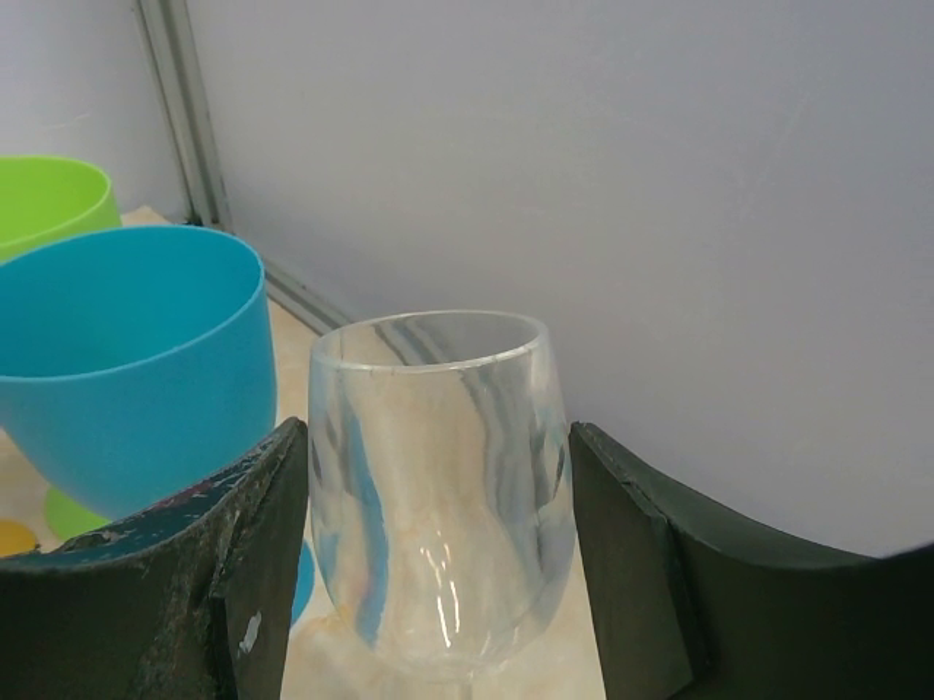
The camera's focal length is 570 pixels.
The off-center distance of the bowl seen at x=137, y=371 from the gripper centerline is eight centimetres to the left.
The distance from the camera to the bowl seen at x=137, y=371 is fourteen centimetres.
